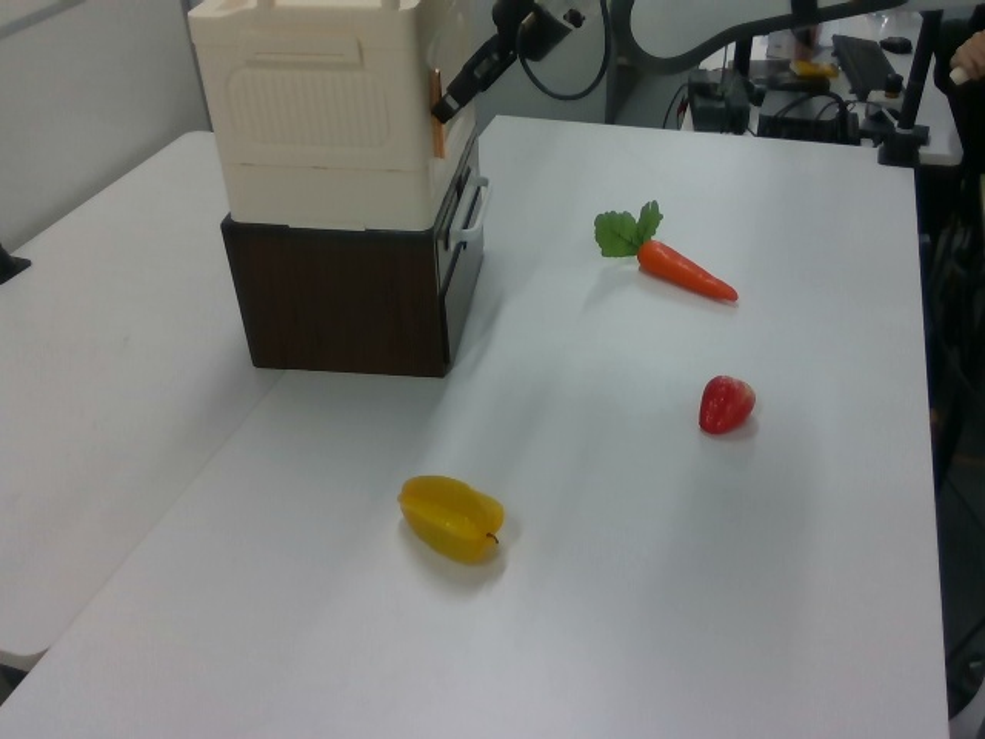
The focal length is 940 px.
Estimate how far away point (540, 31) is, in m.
0.95
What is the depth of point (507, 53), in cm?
96.6
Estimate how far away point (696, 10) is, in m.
0.81
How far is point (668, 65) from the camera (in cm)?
84.3
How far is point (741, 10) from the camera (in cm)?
80.5
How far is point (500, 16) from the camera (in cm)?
95.6
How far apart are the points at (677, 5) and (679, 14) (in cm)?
0.8
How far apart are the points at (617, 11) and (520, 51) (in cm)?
14.7
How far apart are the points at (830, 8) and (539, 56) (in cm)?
29.9
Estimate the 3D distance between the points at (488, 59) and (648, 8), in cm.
20.9
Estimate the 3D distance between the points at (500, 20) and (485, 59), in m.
0.04
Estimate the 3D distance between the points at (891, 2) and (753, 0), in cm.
11.5
